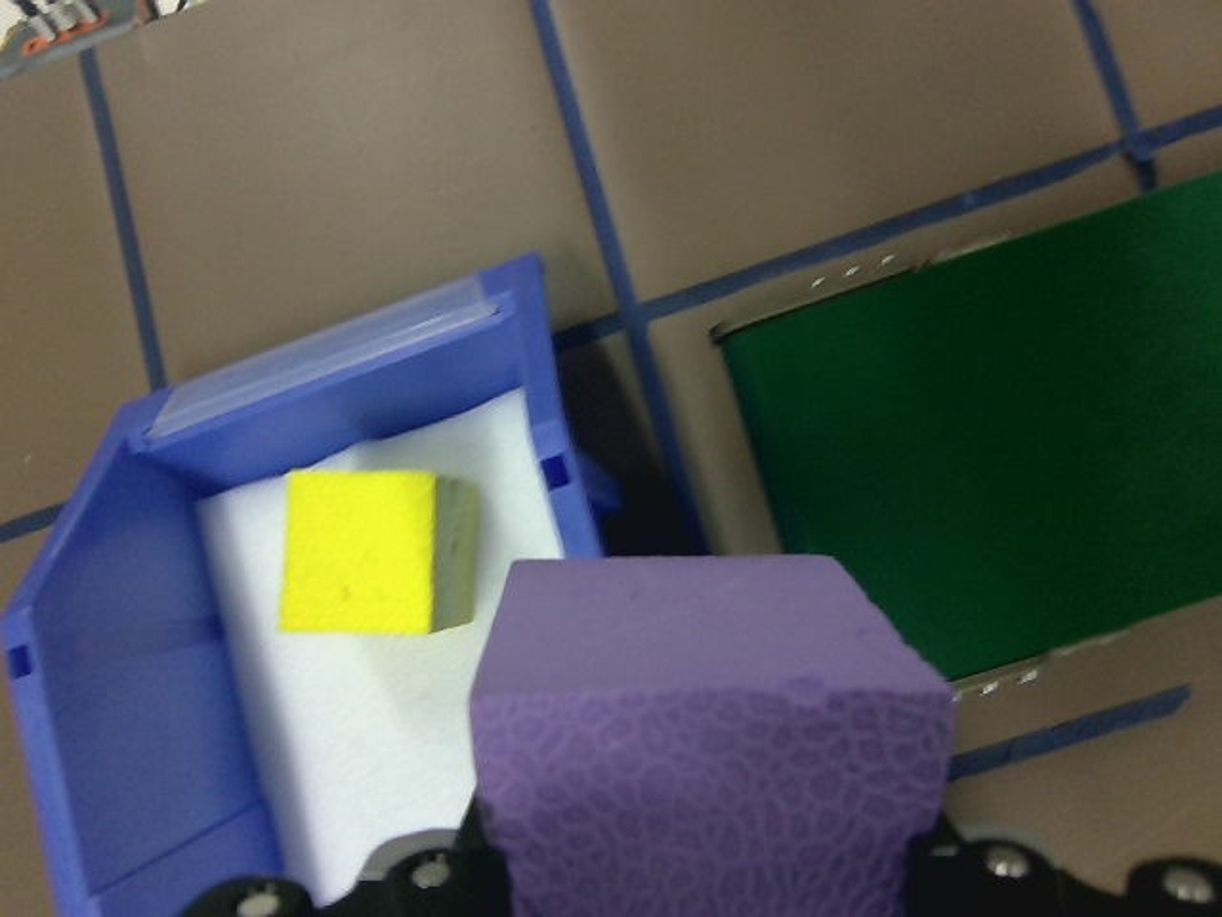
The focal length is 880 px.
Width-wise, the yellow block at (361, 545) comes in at 5.7 centimetres.
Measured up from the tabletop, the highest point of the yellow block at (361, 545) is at 9.4 centimetres.
